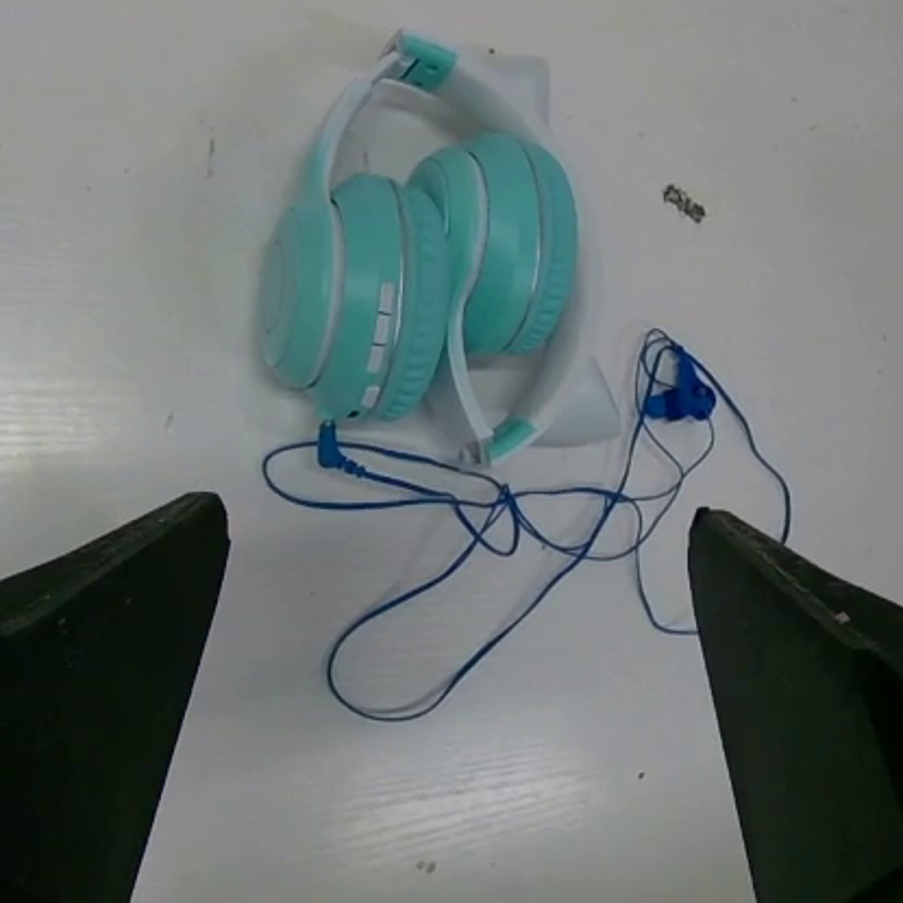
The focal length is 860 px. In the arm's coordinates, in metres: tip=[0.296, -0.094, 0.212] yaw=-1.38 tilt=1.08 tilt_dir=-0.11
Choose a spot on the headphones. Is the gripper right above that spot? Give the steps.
Headphones: pixel (392, 279)
Going straight down, the gripper lands at: (216, 522)
Offset right in the image ≈ 0.038 m
Offset up in the image ≈ 0.080 m
Image right, in the arm's axes = (cos(yaw), sin(yaw)) = (cos(-1.38), sin(-1.38)) = (0.190, -0.982)
Image up, in the arm's axes = (-sin(yaw), cos(yaw)) = (0.982, 0.190)
Move = offset right × image right + offset up × image up = 0.038 × (0.190, -0.982) + 0.080 × (0.982, 0.190) = (0.086, -0.022) m
Goal = tip + move = (0.296, -0.094) + (0.086, -0.022) = (0.382, -0.116) m
Distance to move = √(0.086² + (-0.022)²) = 0.089 m
Lined up (within 0.02 m)? 0.089 ≥ 0.02, so no
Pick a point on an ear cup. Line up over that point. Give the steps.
Ear cup: pixel (427, 251)
Going straight down, the gripper lands at: (216, 522)
Offset right in the image ≈ 0.050 m
Offset up in the image ≈ 0.091 m
Image right, in the arm's axes = (cos(yaw), sin(yaw)) = (cos(-1.38), sin(-1.38)) = (0.190, -0.982)
Image up, in the arm's axes = (-sin(yaw), cos(yaw)) = (0.982, 0.190)
Move = offset right × image right + offset up × image up = 0.050 × (0.190, -0.982) + 0.091 × (0.982, 0.190) = (0.099, -0.032) m
Goal = tip + move = (0.296, -0.094) + (0.099, -0.032) = (0.395, -0.126) m
Distance to move = √(0.099² + (-0.032)²) = 0.104 m
Lined up to begin with (within 0.02 m)? 0.104 ≥ 0.02, so no
